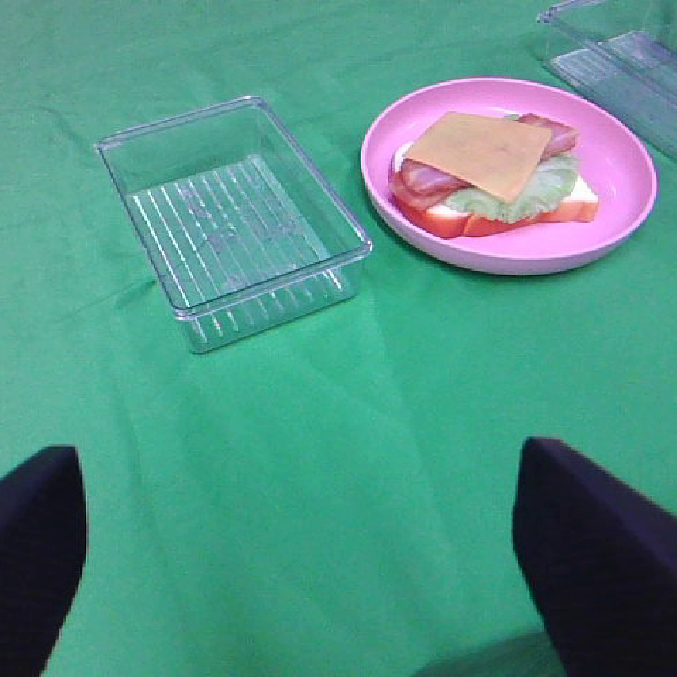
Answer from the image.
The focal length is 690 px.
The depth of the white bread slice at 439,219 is 19.4 inches.
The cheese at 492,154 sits 17.0 inches from the gripper's fingertips.
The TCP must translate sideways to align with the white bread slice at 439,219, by 4.1 inches right.
